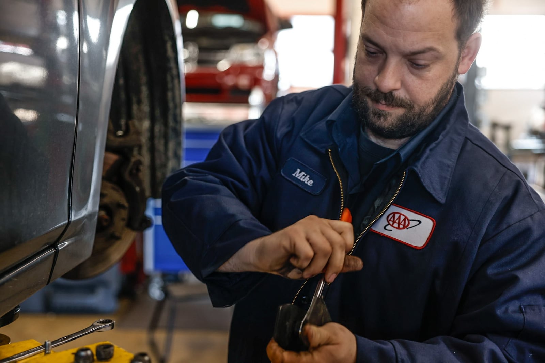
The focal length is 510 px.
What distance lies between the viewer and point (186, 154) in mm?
3420

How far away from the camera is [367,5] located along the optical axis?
3.12 ft

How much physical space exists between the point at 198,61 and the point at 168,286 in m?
1.91

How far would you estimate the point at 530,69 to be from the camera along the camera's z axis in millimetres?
9039

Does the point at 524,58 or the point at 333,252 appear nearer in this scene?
the point at 333,252

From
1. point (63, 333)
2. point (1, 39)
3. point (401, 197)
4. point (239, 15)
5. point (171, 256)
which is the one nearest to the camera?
point (1, 39)

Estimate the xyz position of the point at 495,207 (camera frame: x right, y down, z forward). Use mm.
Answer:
(382, 44, 879)

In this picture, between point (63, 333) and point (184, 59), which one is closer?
point (63, 333)

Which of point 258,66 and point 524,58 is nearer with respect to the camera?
point 258,66

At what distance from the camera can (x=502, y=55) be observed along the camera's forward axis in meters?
8.62

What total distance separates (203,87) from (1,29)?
3249mm

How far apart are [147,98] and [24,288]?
833 mm

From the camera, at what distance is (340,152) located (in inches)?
39.6

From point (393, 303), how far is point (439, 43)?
471 mm

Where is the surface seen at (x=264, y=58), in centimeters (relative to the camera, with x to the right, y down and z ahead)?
(-6, -92, 384)

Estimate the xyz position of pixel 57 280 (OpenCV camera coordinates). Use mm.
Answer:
(-1300, 597, 3098)

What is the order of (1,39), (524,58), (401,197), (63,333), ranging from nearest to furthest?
(1,39), (401,197), (63,333), (524,58)

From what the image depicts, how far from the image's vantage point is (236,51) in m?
3.92

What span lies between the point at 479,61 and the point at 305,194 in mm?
3016

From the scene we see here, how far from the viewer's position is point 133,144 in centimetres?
129

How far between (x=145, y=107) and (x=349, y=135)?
70 centimetres

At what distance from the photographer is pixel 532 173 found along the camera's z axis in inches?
239

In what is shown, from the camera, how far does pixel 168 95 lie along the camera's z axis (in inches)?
58.6
